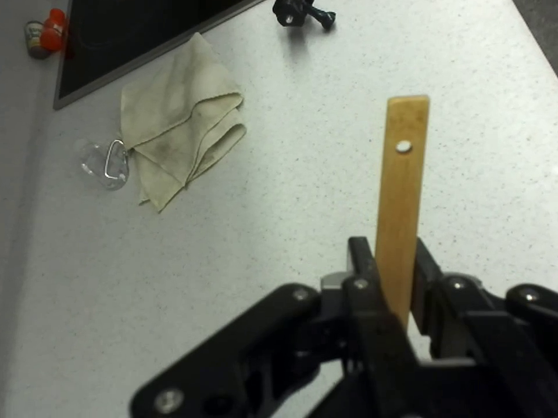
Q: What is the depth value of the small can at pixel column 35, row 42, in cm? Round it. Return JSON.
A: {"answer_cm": 69}
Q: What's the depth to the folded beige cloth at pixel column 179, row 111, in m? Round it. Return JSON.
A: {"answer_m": 0.48}
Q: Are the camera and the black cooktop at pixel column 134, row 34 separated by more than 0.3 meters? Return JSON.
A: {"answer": true}
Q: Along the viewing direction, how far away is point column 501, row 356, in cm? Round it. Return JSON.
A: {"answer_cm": 9}
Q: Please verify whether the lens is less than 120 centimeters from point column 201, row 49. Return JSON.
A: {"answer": true}
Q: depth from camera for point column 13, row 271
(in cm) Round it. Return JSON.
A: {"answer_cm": 53}
